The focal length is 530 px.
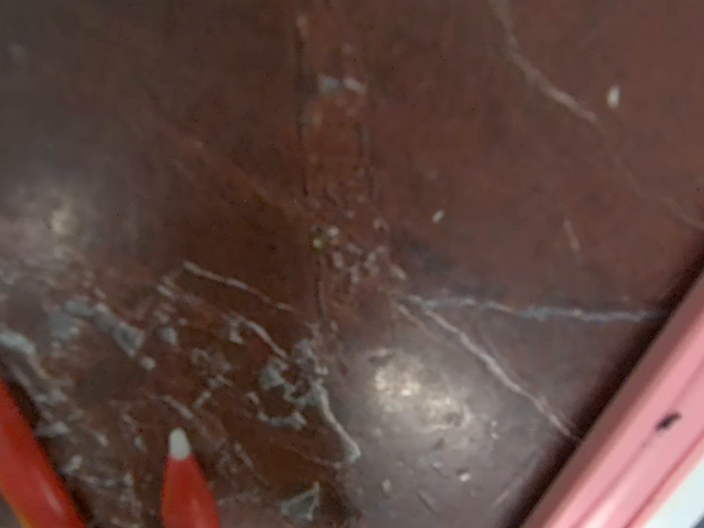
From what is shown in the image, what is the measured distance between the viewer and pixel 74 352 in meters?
0.071

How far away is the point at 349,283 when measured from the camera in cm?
7.4

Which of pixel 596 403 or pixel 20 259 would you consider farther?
pixel 596 403

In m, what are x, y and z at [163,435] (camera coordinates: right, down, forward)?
(-0.030, 0.025, 0.079)

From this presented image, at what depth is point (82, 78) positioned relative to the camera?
59 mm

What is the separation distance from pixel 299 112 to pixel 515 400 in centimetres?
5.3

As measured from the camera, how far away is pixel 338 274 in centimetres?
7.3

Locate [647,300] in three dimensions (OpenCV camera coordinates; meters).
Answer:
(0.042, 0.005, 0.083)

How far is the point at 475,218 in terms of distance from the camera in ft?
0.242

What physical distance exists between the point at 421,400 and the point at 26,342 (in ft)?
0.193

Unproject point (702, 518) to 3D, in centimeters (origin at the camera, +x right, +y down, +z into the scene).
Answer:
(5.8, 4.1, 9.6)

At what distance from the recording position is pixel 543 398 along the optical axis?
87 mm

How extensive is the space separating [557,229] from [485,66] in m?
0.023

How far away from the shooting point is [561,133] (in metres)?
0.071

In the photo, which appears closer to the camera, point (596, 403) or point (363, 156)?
point (363, 156)

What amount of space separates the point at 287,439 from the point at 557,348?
0.043 m

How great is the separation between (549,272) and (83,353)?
6.7cm

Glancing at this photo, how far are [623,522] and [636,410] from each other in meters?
0.023

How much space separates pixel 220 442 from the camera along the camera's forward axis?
81 mm

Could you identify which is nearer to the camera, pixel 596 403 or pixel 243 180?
pixel 243 180

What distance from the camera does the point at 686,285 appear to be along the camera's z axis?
8.4cm
